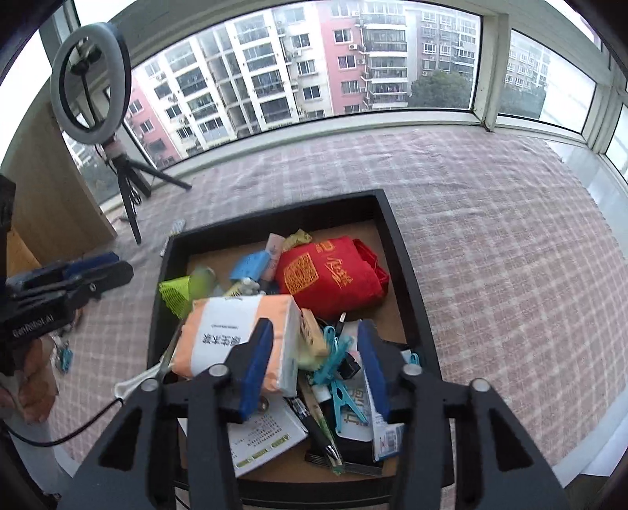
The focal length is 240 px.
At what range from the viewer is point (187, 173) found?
0.49m

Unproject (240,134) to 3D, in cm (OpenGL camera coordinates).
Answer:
(-17.0, 28.8, -47.6)

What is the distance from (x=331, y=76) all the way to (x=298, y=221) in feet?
1.09

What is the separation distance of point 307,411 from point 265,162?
0.43 metres

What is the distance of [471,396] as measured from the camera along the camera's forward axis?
0.198 ft

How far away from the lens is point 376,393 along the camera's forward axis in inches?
3.09

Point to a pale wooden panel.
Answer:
(51, 196)

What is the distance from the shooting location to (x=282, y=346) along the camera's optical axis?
0.581ft

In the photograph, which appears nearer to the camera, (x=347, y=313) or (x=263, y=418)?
(x=263, y=418)

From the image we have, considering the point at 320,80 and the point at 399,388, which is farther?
the point at 320,80

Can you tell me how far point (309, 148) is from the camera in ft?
1.47

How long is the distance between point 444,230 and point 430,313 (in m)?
0.12

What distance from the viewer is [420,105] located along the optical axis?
44.1 centimetres

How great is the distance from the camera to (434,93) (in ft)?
1.34

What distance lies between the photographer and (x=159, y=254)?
1.227 ft

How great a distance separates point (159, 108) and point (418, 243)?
0.58 meters

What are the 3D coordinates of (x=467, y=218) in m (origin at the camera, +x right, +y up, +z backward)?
(0.228, 0.065, -0.306)

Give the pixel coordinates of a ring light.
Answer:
[90,79]

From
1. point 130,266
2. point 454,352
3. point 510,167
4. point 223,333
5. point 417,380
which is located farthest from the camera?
point 510,167

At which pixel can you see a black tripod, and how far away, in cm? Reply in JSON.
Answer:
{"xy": [130, 204], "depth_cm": 36.2}
